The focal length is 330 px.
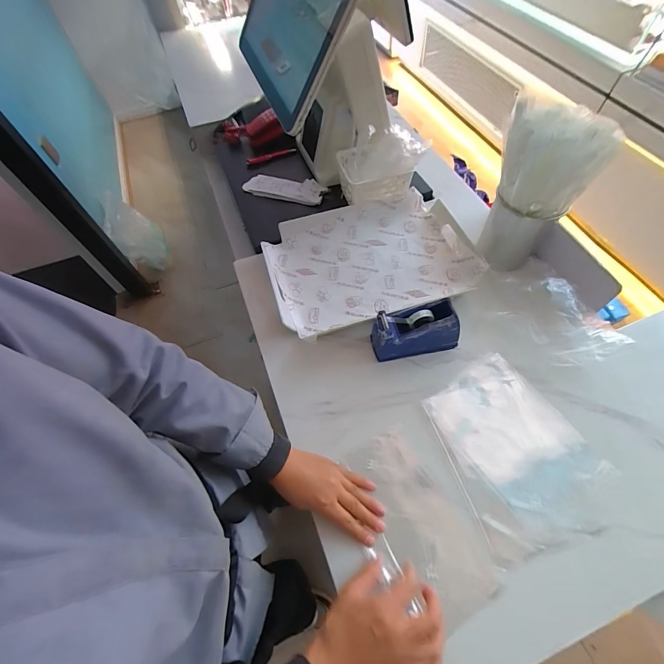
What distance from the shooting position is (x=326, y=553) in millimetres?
429

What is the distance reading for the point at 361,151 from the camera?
2.307ft

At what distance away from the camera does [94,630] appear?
7.37 inches

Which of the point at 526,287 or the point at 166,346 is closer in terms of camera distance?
the point at 166,346

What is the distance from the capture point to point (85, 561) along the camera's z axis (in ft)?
0.668

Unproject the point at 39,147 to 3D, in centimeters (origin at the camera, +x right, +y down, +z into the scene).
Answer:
(-115.3, -72.8, 130.3)

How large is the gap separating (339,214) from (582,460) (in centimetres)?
58.7

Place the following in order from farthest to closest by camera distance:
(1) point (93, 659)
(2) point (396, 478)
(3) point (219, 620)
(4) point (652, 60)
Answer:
(4) point (652, 60) → (2) point (396, 478) → (3) point (219, 620) → (1) point (93, 659)

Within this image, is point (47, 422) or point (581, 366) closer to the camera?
point (47, 422)

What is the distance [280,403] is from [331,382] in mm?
89

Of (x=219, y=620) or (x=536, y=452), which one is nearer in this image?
(x=219, y=620)

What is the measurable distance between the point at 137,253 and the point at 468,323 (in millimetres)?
1763

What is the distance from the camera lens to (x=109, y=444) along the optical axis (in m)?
0.229

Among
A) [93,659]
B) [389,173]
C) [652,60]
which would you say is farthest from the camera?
[652,60]

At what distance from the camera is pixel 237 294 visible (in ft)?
5.591

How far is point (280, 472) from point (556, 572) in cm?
35.8

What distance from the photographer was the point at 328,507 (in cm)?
41.6

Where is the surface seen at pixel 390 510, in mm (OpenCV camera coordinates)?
(80, 243, 450)

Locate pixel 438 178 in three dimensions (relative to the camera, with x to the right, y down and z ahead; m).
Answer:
(0.251, -0.363, 0.783)

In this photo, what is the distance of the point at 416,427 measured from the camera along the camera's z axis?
0.505m

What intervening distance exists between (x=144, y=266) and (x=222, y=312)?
0.533 m

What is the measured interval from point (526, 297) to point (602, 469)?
0.276 m

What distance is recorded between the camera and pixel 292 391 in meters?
0.537
